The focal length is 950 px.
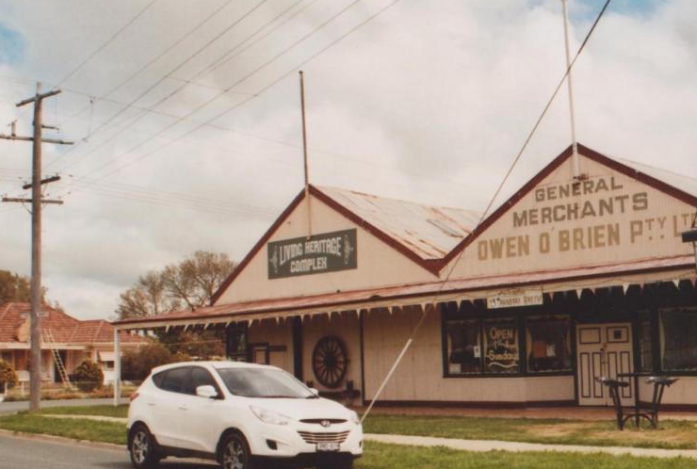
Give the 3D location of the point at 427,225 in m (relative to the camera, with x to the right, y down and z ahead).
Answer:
(2.64, -0.30, 32.04)

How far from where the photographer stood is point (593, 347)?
23.1 m

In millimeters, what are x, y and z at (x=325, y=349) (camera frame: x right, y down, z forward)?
(-713, 3561, 29366)

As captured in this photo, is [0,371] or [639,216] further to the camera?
[0,371]

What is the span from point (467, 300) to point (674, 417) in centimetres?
561

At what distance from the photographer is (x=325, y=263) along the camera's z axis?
30576 millimetres

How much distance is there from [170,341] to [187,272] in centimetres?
698

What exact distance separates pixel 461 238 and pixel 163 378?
18696mm

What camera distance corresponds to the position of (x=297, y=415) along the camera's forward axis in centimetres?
1270

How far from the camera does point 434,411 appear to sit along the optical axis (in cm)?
2579

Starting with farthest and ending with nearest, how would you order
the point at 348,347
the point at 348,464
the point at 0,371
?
1. the point at 0,371
2. the point at 348,347
3. the point at 348,464

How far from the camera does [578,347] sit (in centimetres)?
2327

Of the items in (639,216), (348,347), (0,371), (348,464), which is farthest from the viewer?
(0,371)

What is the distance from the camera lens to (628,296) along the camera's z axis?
22.3 m

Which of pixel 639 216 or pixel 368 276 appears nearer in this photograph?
pixel 639 216

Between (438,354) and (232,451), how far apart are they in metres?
13.7

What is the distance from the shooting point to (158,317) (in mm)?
31308

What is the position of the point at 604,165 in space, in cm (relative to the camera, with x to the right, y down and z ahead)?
(617, -167, 2312)

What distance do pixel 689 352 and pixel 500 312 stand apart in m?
5.16

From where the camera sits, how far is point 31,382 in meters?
29.6

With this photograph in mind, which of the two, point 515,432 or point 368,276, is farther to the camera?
point 368,276

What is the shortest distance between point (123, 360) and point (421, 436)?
1710 inches

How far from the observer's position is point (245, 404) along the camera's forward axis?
13.0 meters
